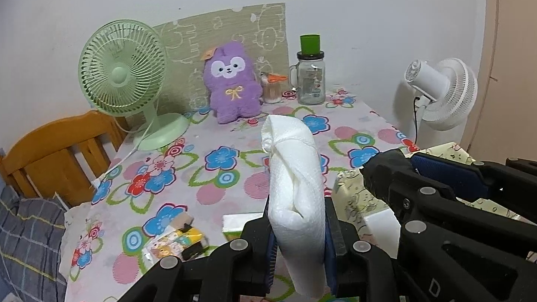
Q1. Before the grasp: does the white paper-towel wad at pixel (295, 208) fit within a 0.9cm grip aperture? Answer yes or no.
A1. No.

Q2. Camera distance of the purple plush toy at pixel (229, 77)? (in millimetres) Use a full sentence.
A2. From where the picture was taken, the purple plush toy at pixel (229, 77) is about 556mm away.

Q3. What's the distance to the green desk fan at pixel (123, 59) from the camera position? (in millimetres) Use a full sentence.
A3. The depth of the green desk fan at pixel (123, 59) is 343mm.

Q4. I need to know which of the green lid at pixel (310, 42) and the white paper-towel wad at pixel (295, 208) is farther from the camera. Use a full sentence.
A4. Depth comparison of the green lid at pixel (310, 42) and the white paper-towel wad at pixel (295, 208): the farther is the green lid.

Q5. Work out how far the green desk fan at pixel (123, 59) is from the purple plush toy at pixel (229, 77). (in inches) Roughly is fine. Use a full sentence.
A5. The straight-line distance between the green desk fan at pixel (123, 59) and the purple plush toy at pixel (229, 77) is 11in.

